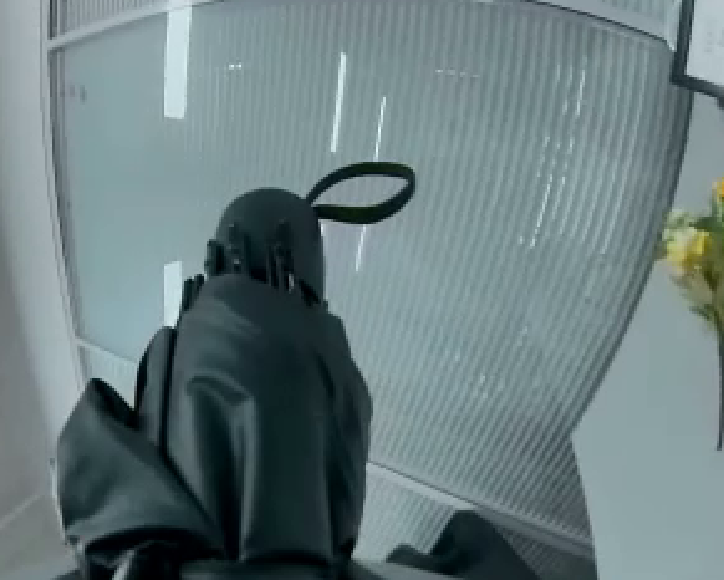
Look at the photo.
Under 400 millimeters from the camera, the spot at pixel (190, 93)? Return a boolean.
false
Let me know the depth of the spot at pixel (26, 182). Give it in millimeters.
1116 millimeters
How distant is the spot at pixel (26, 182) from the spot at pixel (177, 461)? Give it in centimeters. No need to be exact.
170 centimeters
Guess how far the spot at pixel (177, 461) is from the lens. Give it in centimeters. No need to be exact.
8 centimeters
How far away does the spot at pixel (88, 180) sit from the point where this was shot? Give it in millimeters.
1023 millimeters
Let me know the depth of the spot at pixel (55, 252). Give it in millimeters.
1148 millimeters
